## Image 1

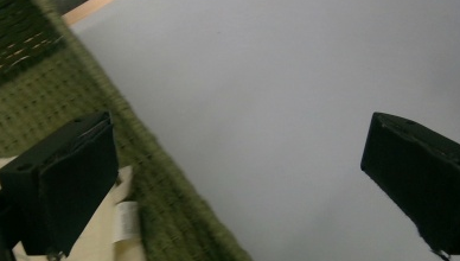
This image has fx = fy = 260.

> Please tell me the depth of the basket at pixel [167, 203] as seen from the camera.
Approx. 23.6 cm
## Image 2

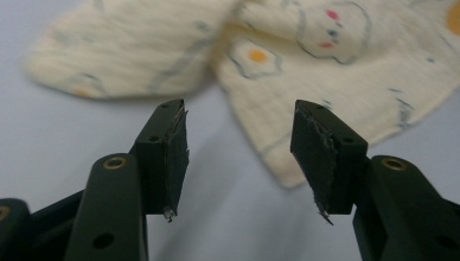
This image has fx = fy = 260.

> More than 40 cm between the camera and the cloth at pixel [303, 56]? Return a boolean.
False
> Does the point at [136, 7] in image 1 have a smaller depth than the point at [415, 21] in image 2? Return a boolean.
False
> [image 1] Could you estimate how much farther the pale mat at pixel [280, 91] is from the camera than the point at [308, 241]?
Approx. 4.8 cm
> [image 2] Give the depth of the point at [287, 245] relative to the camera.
Approx. 12.3 cm
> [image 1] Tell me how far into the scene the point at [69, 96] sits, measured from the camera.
Approx. 27.2 cm
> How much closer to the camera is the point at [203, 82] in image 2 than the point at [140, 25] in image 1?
15.2 cm
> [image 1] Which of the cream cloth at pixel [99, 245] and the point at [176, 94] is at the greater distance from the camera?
The point at [176, 94]
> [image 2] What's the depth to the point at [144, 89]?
Approx. 14.8 cm
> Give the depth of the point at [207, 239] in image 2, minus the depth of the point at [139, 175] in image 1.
-12.3 cm
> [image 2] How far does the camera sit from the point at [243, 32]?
Approx. 16.8 cm
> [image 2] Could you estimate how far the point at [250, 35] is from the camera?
Approx. 16.8 cm
